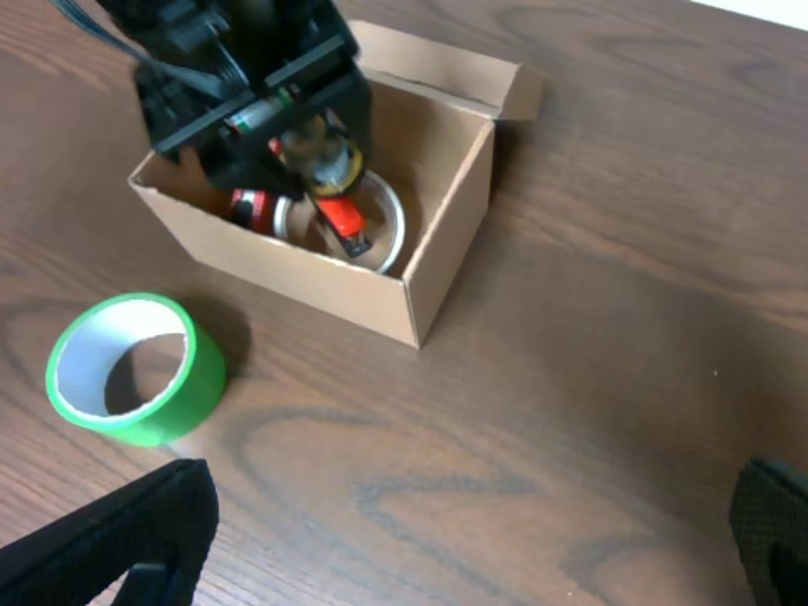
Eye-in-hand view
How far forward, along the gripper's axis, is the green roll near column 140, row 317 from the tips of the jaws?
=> Approximately 25.7 cm.
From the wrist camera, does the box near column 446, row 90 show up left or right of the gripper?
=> Left.
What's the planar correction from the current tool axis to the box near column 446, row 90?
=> 1.8 cm to the left; 4.7 cm up.
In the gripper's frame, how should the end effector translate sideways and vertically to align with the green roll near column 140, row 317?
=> 22.5 cm to the left; 9.2 cm down.
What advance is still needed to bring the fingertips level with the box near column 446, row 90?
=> Approximately 33.8 cm.
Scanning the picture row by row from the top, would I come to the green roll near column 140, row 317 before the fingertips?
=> Yes.
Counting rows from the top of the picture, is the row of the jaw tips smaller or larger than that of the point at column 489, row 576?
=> Smaller.
